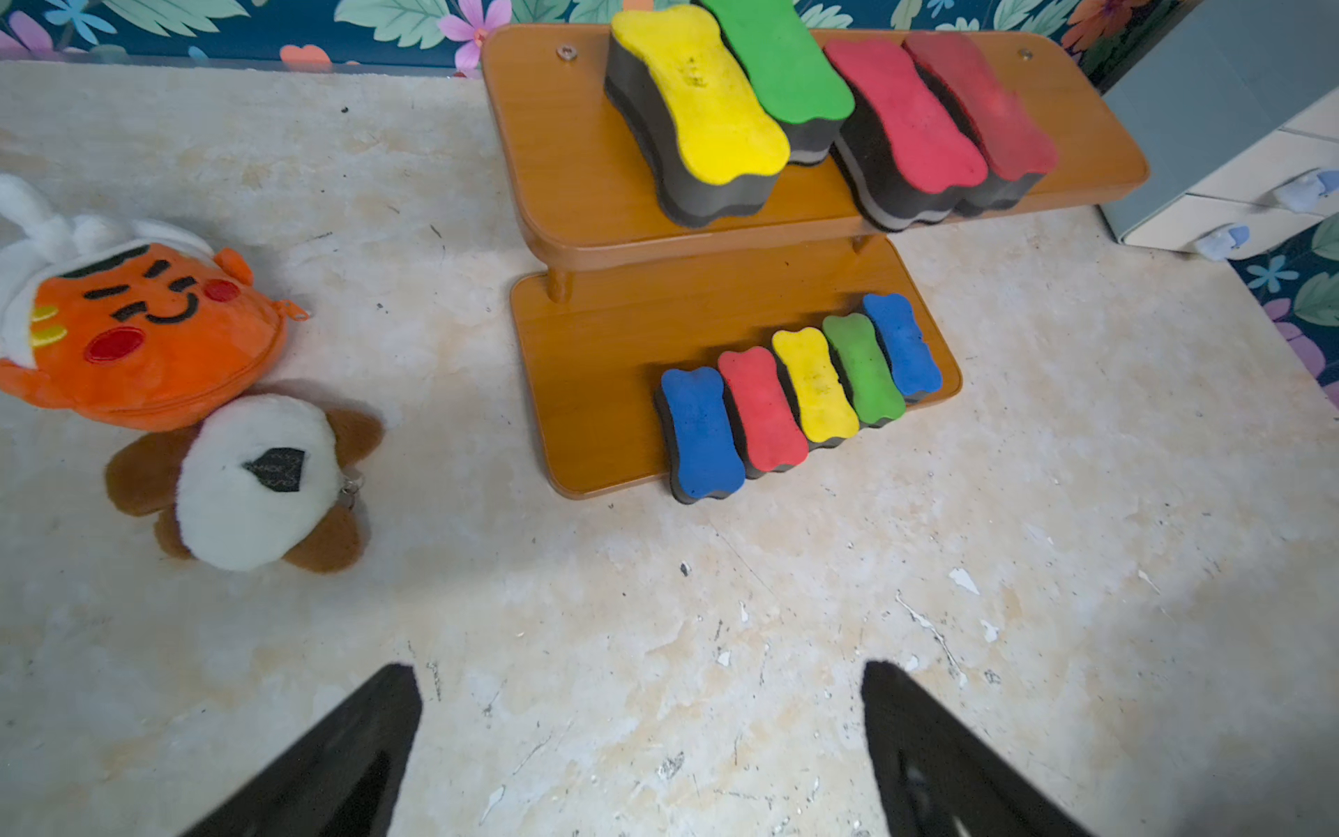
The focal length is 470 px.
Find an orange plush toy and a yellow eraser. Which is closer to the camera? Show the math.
Orange plush toy: at (141, 333), depth ≈ 19.2 cm
Yellow eraser: at (830, 423), depth ≈ 27.4 cm
Depths: 19.2 < 27.4
Answer: orange plush toy
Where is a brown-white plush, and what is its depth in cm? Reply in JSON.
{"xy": [239, 480], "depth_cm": 19.9}
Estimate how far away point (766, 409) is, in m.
0.269
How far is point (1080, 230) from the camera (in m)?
0.450
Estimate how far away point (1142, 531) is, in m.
0.334
